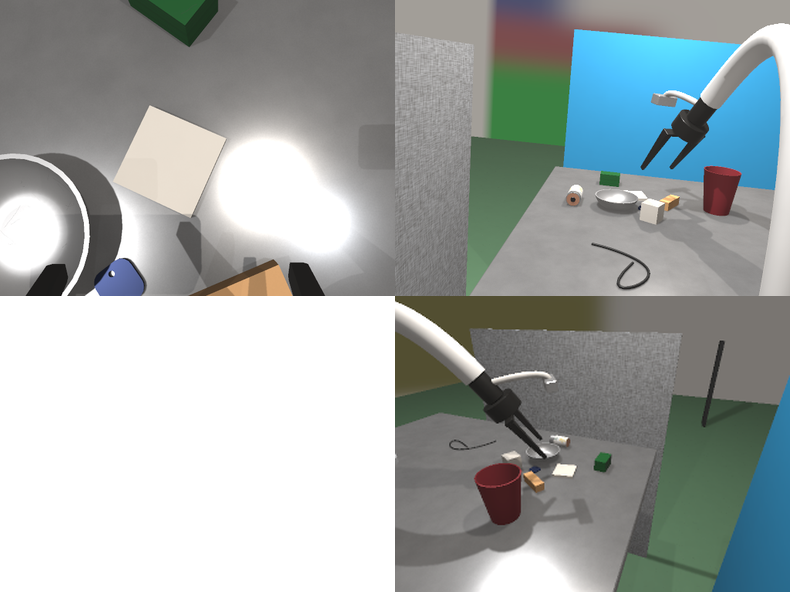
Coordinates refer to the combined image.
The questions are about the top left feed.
How far off is the key at 121,280 from whoever took this picture? Answer in millimetres.

About 226 mm

Could you tell me how far apart the spot at pixel 47,186 and the spot at pixel 61,130 really are? Answer in millimetres.

About 40 mm

what is distance of the bowl at 39,224 to the camera
Answer in millimetres.

About 234 mm

In the actual world, the tile at 170,161 is how far from the bowl at 39,224? Answer in millimetres.

About 95 mm

Would you say the tile at 170,161 sits under 400 mm away from the camera?

Yes

I want to know how far the spot at pixel 164,19 is from the camera. Answer in millimetres.

About 234 mm

